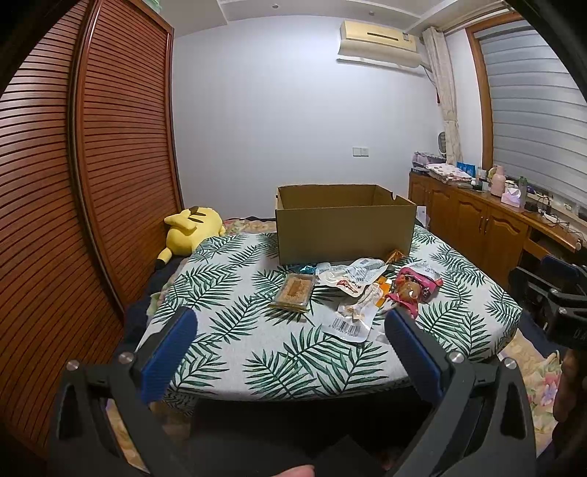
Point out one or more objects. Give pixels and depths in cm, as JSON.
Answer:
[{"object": "cardboard box", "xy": [345, 228], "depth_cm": 44.3}, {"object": "pink wrapper", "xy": [416, 288], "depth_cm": 32.0}, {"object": "yellow plush toy", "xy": [191, 230], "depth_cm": 100.3}, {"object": "leaf-print desk", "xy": [228, 319], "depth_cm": 32.7}, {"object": "brown biscuit pack", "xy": [295, 291], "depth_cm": 36.0}, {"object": "white barcode pouch", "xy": [354, 319], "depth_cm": 29.7}]

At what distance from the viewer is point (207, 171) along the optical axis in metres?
2.07

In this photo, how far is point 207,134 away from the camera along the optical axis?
1.91 m

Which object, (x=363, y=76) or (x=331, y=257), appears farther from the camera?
(x=363, y=76)

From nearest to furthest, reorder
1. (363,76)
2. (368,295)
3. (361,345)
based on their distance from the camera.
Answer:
(361,345)
(368,295)
(363,76)

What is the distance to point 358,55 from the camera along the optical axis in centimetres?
159.1

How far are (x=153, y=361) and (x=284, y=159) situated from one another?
2.19 meters

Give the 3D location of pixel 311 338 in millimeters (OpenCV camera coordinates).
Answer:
(27, 130, 290)

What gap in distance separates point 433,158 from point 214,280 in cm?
229.1

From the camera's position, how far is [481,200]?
116.2 cm

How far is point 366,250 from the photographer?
18.52 inches

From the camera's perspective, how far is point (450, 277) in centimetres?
38.4

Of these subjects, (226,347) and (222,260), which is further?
(222,260)

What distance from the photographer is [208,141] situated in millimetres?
1940

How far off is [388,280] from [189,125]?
2256mm

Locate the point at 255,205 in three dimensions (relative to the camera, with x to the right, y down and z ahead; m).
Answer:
(-0.363, -0.392, 2.257)

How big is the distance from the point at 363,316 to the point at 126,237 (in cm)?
86.0

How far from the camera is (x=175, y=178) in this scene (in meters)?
1.15
